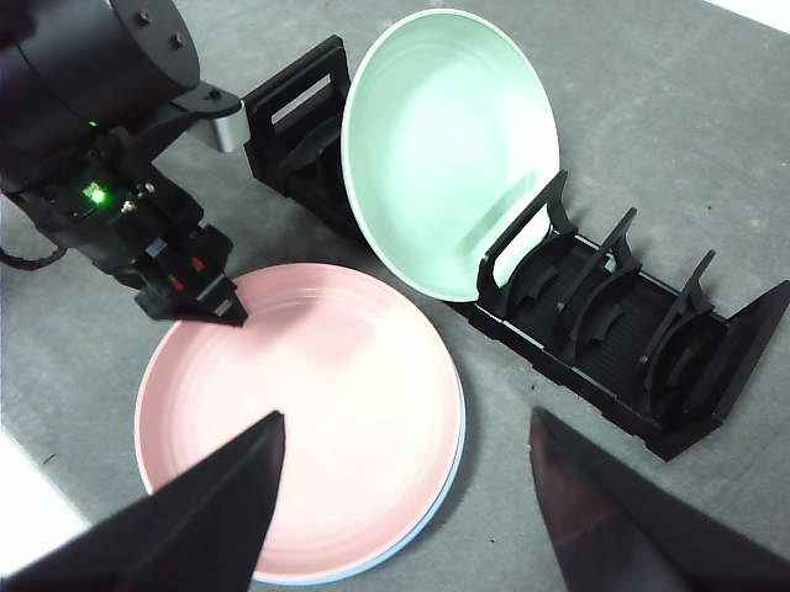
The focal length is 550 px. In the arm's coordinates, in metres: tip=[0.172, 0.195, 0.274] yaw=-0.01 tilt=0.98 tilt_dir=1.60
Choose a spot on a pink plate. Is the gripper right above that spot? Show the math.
Pink plate: at (333, 350)
Spot straight below the gripper: (426, 589)
Gap right in the picture: about -0.065 m
Gap up in the picture: about 0.150 m
Picture right, in the arm's axes = (cos(yaw), sin(yaw)) = (cos(-0.01), sin(-0.01)) = (1.000, -0.010)
Picture up, in the arm's axes = (-sin(yaw), cos(yaw)) = (0.010, 1.000)
Move = gap right * picture right + gap up * picture up = -0.065 * (1.000, -0.010) + 0.150 * (0.010, 1.000) = (-0.064, 0.151) m
Goal = tip + move = (0.172, 0.195) + (-0.064, 0.151) = (0.108, 0.346) m
Length of the move = sqrt((-0.064)^2 + 0.151^2) = 0.164 m
Lined up (within 0.02 m)? 0.164 >= 0.02, so no
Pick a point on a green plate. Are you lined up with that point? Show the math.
Green plate: at (448, 144)
Spot straight below the gripper: (426, 589)
Gap right in the picture: about 0.023 m
Gap up in the picture: about 0.281 m
Picture right, in the arm's axes = (cos(yaw), sin(yaw)) = (cos(-0.01), sin(-0.01)) = (1.000, -0.010)
Picture up, in the arm's axes = (-sin(yaw), cos(yaw)) = (0.010, 1.000)
Move = gap right * picture right + gap up * picture up = 0.023 * (1.000, -0.010) + 0.281 * (0.010, 1.000) = (0.026, 0.281) m
Goal = tip + move = (0.172, 0.195) + (0.026, 0.281) = (0.198, 0.476) m
Length of the move = sqrt(0.026^2 + 0.281^2) = 0.282 m
Lined up (within 0.02 m)? 0.282 >= 0.02, so no
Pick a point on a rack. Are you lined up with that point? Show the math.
Rack: at (580, 311)
Spot straight below the gripper: (426, 589)
Gap right in the picture: about 0.114 m
Gap up in the picture: about 0.173 m
Picture right, in the arm's axes = (cos(yaw), sin(yaw)) = (cos(-0.01), sin(-0.01)) = (1.000, -0.010)
Picture up, in the arm's axes = (-sin(yaw), cos(yaw)) = (0.010, 1.000)
Move = gap right * picture right + gap up * picture up = 0.114 * (1.000, -0.010) + 0.173 * (0.010, 1.000) = (0.116, 0.172) m
Goal = tip + move = (0.172, 0.195) + (0.116, 0.172) = (0.288, 0.367) m
Length of the move = sqrt(0.116^2 + 0.172^2) = 0.207 m
Lined up (within 0.02 m)? 0.207 >= 0.02, so no
